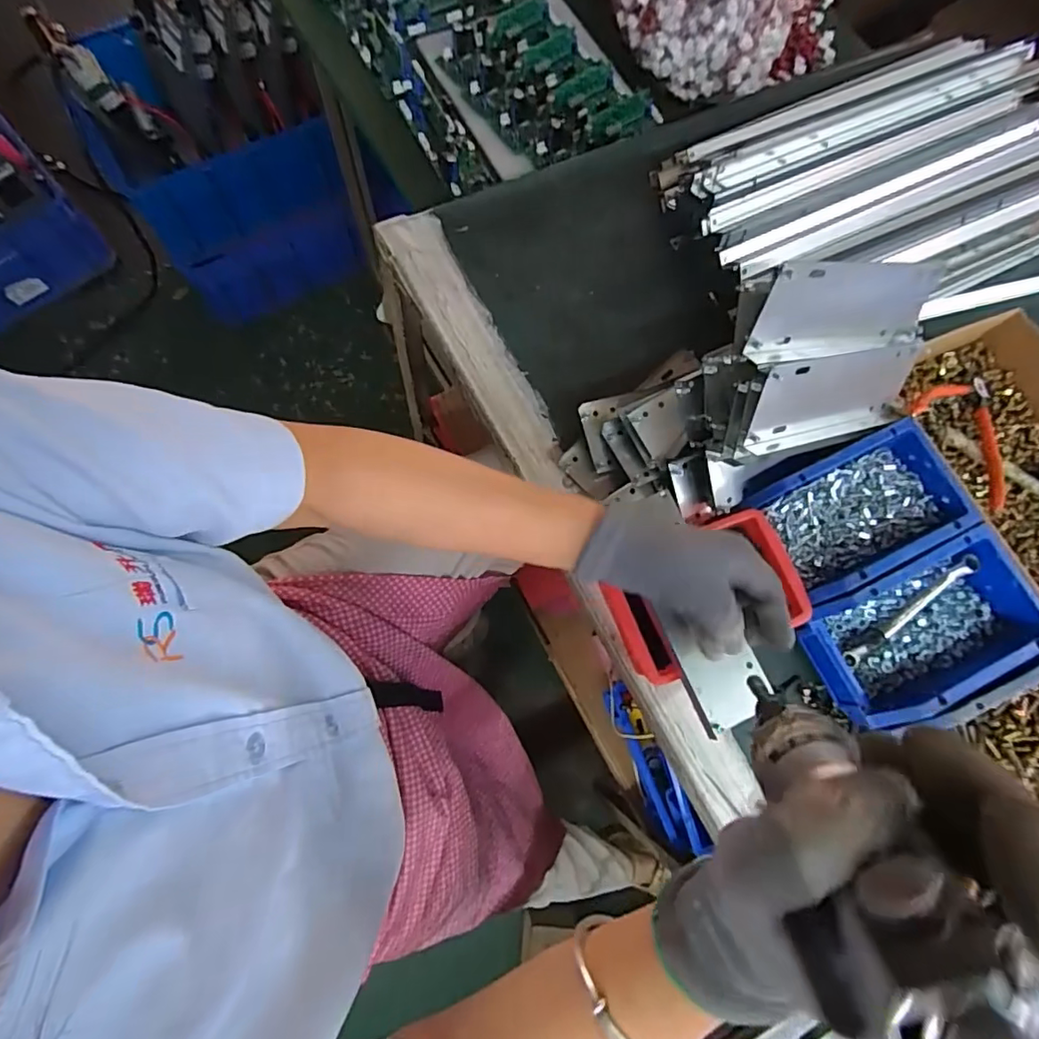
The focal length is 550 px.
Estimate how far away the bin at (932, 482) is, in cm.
46.7
